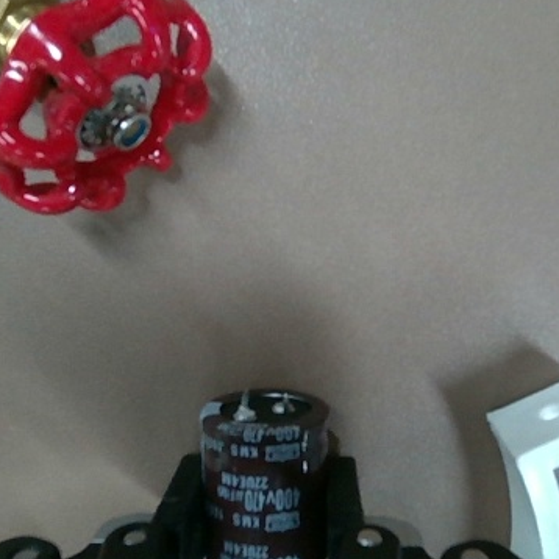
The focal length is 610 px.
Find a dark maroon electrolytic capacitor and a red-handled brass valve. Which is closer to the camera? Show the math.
Dark maroon electrolytic capacitor: at (264, 505), depth ≈ 13.3 cm
Red-handled brass valve: at (92, 91), depth ≈ 10.0 cm
Comparison: 10.0 < 13.3
Closer to the camera: red-handled brass valve
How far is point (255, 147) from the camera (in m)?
0.15
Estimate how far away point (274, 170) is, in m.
0.15
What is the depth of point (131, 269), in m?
0.15
